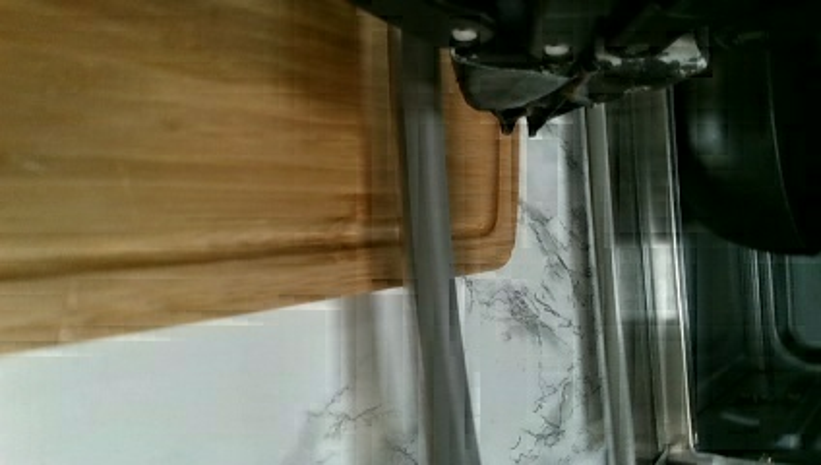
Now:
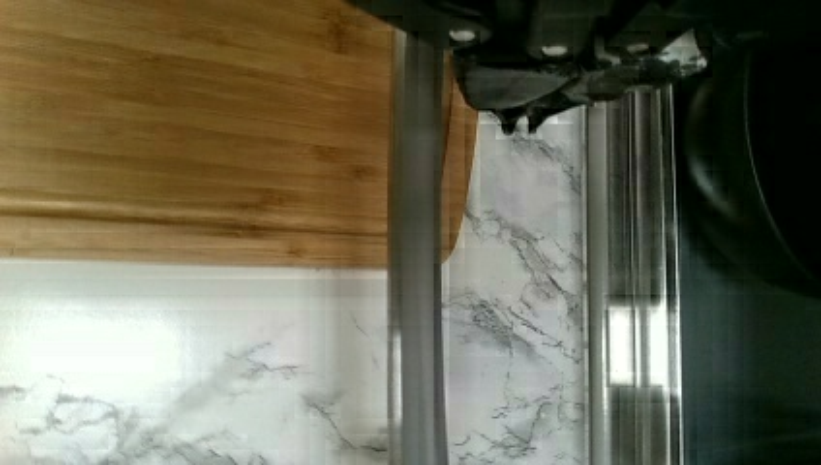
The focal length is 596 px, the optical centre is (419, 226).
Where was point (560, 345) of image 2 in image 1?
[571, 324]
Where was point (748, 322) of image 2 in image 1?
[699, 278]
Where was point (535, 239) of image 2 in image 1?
[547, 219]
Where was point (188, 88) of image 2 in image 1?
[259, 59]
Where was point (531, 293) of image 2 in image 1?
[548, 276]
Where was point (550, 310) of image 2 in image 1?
[562, 291]
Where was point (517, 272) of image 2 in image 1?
[537, 256]
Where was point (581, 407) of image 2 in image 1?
[588, 380]
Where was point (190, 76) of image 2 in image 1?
[260, 42]
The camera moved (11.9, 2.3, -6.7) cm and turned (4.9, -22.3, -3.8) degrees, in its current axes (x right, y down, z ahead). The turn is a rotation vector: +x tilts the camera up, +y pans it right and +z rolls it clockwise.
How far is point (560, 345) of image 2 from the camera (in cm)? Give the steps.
Same point in image 1: (571, 324)
Lens distortion: small
Without the rotation = (571, 324) rotated by (-4.9, 22.3, 3.8) degrees = (858, 425)
Disparity in x = 858 - 560 = 298 px
Pixels from centre = 858 - 419 = 439 px
Depth = (focal length * move right - pixels from centre * move ahead) / disparity = (596 * 11.9 - 439 * (-6.7)) / 298 = (7092.4 - (-2941.3)) / 298 = 10033.7 / 298 = 33.7 cm
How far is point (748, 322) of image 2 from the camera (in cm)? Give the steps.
Same point in image 1: (699, 278)
Lens distortion: small
Without the rotation = (699, 278) rotated by (-4.9, 22.3, 3.8) degrees = (1069, 392)
Disparity in x = 1069 - 748 = 321 px
Pixels from centre = 1069 - 419 = 650 px
Depth = (focal length * move right - pixels from centre * move ahead) / disparity = (596 * 11.9 - 650 * (-6.7)) / 321 = (7092.4 - (-4355)) / 321 = 11447.4 / 321 = 35.7 cm
